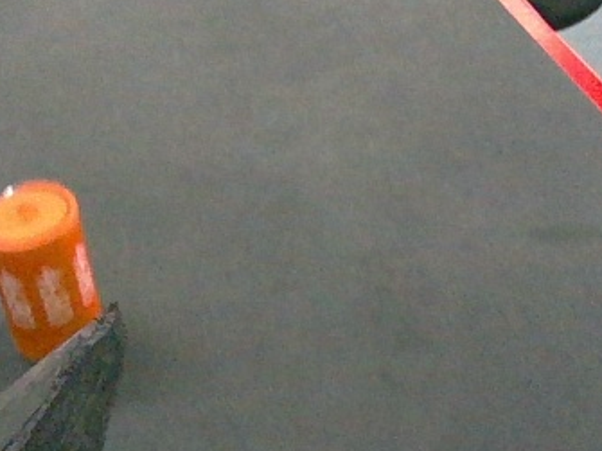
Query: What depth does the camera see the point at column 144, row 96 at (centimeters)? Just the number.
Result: 58.0
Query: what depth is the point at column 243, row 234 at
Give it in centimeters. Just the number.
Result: 44.5
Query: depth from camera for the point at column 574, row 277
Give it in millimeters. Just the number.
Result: 422
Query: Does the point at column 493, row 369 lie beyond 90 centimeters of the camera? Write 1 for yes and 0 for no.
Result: 0
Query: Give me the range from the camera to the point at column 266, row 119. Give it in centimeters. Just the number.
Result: 55.6
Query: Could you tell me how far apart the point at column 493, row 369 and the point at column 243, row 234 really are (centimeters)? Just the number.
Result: 16.7
